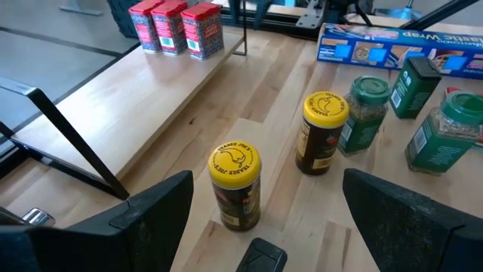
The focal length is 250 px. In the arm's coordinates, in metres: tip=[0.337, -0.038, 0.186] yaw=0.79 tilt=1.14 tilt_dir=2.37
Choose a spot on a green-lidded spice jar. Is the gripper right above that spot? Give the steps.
Green-lidded spice jar: pixel (448, 133)
Spot straight below the gripper: (260, 265)
Gap right in the picture: about 0.218 m
Gap up in the picture: about 0.132 m
Picture right, in the arm's axes = (cos(yaw), sin(yaw)) = (cos(0.79), sin(0.79)) = (0.704, 0.710)
Picture up, in the arm's axes = (-sin(yaw), cos(yaw)) = (-0.710, 0.704)
Move = gap right * picture right + gap up * picture up = 0.218 * (0.704, 0.710) + 0.132 * (-0.710, 0.704) = (0.060, 0.248) m
Goal = tip + move = (0.337, -0.038) + (0.060, 0.248) = (0.397, 0.210) m
Length of the move = sqrt(0.060^2 + 0.248^2) = 0.255 m
Lined up (within 0.02 m)? 0.255 >= 0.02, so no
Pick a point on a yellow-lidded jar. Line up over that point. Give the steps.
Yellow-lidded jar: pixel (234, 162)
Spot straight below the gripper: (260, 265)
Gap right in the picture: about -0.020 m
Gap up in the picture: about 0.076 m
Picture right, in the arm's axes = (cos(yaw), sin(yaw)) = (cos(0.79), sin(0.79)) = (0.704, 0.710)
Picture up, in the arm's axes = (-sin(yaw), cos(yaw)) = (-0.710, 0.704)
Move = gap right * picture right + gap up * picture up = -0.020 * (0.704, 0.710) + 0.076 * (-0.710, 0.704) = (-0.068, 0.039) m
Goal = tip + move = (0.337, -0.038) + (-0.068, 0.039) = (0.269, 0.001) m
Length of the move = sqrt((-0.068)^2 + 0.039^2) = 0.078 m
Lined up already (within 0.02 m)? 0.078 >= 0.02, so no
